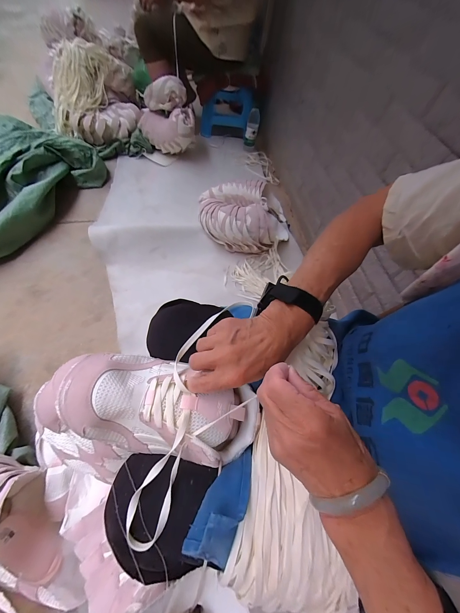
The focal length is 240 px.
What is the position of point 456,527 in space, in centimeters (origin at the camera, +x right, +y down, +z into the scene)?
(16.4, 16.0, 17.4)

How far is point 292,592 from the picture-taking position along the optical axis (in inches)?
9.86

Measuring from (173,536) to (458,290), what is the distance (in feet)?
1.22

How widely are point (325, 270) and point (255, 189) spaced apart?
34.32 inches

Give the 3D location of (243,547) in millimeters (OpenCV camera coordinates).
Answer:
(14, 250, 249)

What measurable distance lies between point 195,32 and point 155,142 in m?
0.51

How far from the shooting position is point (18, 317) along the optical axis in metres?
0.80

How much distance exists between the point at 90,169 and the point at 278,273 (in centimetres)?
103.9

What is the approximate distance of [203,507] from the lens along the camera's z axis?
10.13 inches

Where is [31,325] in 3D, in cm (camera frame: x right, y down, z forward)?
(-65.1, 6.3, 78.9)

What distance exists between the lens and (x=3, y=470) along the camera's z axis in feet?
1.44

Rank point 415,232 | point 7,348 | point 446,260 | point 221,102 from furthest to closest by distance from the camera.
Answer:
point 221,102, point 7,348, point 415,232, point 446,260

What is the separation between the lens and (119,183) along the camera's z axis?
1.18 meters

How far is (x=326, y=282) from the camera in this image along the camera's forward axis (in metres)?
0.28

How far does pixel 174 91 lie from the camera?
1135mm

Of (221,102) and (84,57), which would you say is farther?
(221,102)

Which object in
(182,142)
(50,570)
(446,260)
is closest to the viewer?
(446,260)

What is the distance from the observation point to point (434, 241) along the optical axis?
24.4 centimetres

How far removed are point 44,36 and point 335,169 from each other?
88.28 inches

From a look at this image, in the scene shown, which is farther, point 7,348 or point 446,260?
point 7,348

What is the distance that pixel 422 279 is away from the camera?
26.3 cm

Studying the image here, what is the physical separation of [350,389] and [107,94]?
5.937 feet
